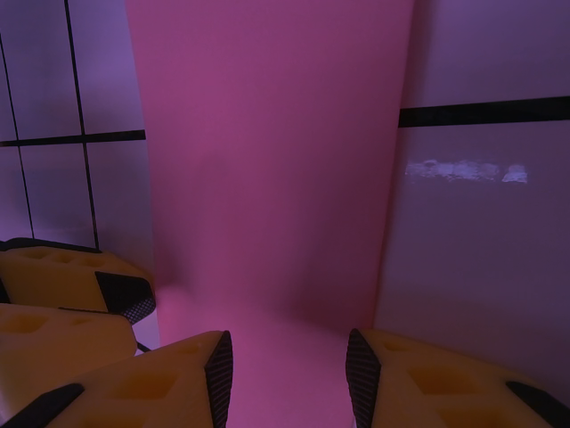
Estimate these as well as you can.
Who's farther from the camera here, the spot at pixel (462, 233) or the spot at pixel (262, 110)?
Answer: spot at pixel (262, 110)
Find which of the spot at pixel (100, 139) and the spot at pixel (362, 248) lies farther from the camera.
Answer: spot at pixel (100, 139)
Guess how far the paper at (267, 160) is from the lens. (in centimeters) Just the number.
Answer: 10.2
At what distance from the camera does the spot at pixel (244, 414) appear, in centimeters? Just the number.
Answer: 12.9
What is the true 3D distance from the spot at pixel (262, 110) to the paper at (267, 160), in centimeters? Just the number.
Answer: 1.4
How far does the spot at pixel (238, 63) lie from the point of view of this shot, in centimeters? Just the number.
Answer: 10.2
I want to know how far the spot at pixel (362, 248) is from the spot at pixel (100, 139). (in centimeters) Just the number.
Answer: 13.5
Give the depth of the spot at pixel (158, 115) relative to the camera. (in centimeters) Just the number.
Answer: 13.0
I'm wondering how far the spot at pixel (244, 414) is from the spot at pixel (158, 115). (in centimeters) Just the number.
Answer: 11.5
